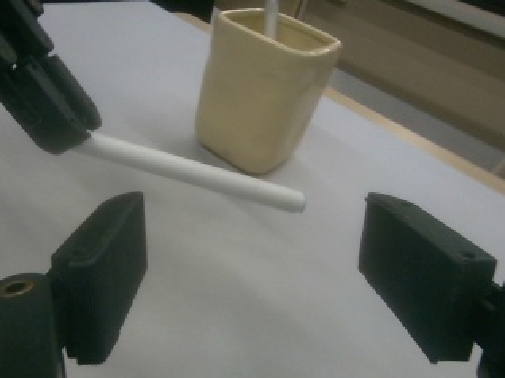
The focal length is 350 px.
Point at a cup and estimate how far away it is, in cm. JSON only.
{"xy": [267, 73], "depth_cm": 23.9}
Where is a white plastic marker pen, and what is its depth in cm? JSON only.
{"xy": [192, 172], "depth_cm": 18.1}
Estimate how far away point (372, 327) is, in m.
0.214
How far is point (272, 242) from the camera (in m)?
0.248
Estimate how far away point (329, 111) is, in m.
0.435
